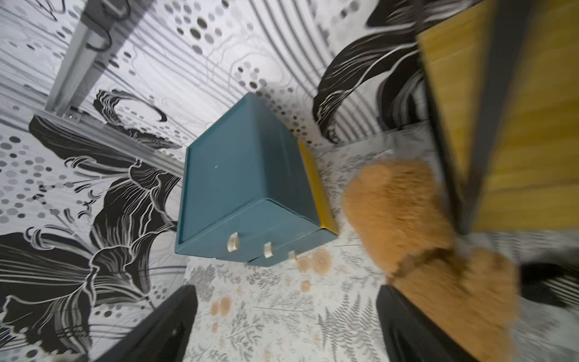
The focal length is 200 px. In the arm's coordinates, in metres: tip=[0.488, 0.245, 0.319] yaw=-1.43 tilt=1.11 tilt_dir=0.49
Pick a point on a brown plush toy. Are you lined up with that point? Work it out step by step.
Brown plush toy: at (463, 292)
Going straight down, the gripper lands at: (400, 306)
Offset right in the image ≈ 0.076 m
Offset up in the image ≈ 0.009 m
Image right, in the arm's axes = (cos(yaw), sin(yaw)) = (cos(-1.43), sin(-1.43)) = (0.140, -0.990)
Image up, in the arm's axes = (-sin(yaw), cos(yaw)) = (0.990, 0.140)
Move = offset right * image right + offset up * image up = 0.076 * (0.140, -0.990) + 0.009 * (0.990, 0.140) = (0.020, -0.074) m
New position = tip + move = (0.488, 0.245) + (0.020, -0.074) = (0.508, 0.171) m
Distance to move = sqrt(0.020^2 + (-0.074)^2) = 0.077 m
Lined up (within 0.02 m)? 0.077 >= 0.02, so no
